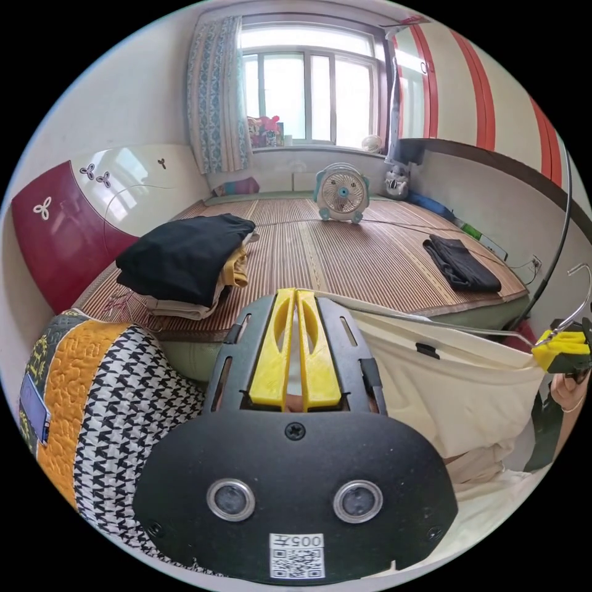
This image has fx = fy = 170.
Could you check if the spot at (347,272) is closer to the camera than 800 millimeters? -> Yes.
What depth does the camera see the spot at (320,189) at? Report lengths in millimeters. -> About 910 millimeters.
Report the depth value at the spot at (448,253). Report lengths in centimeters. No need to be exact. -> About 65 centimeters.
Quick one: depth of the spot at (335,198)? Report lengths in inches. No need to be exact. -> About 37 inches.
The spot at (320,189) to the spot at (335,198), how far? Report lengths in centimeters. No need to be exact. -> About 10 centimeters.
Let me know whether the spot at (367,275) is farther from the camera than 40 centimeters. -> Yes.
